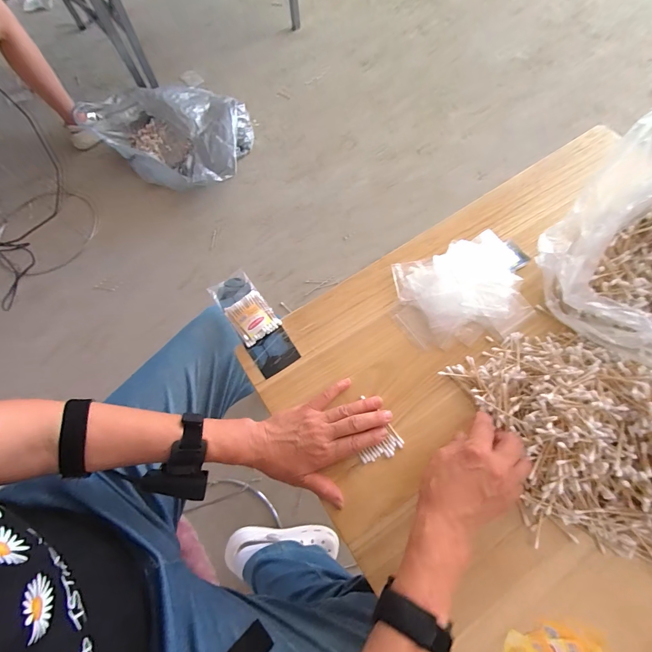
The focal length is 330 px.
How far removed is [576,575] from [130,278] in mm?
1274

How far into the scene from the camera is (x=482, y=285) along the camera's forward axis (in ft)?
1.609

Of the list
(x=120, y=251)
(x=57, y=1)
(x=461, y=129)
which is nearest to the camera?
(x=120, y=251)

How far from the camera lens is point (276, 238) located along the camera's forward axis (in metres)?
1.173

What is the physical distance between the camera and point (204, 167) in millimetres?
1109

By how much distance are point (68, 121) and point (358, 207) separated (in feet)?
3.510

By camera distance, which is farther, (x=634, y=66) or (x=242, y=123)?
(x=634, y=66)

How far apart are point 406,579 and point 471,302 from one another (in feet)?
1.148

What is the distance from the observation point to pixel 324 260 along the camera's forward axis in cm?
113.1

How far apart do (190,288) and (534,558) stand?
1064 mm

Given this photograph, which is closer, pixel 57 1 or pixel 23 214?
pixel 23 214

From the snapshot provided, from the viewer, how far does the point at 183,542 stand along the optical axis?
0.465m

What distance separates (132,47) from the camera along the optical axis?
1.316 m

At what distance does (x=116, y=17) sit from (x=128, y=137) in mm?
421

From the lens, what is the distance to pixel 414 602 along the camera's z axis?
0.269 metres

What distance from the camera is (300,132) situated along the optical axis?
1299mm

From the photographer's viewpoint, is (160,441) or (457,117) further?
(457,117)

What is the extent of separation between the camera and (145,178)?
1252mm

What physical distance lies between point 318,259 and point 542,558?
3.065ft

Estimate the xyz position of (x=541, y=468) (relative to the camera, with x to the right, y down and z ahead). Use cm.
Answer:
(25.2, 16.6, 39.0)

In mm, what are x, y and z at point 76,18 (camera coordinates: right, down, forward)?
(-1140, -1404, 1536)

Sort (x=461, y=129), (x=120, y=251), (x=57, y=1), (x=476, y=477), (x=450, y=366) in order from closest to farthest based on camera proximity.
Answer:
1. (x=476, y=477)
2. (x=450, y=366)
3. (x=120, y=251)
4. (x=461, y=129)
5. (x=57, y=1)

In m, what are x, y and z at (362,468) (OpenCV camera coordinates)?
(0.046, 0.181, 0.422)
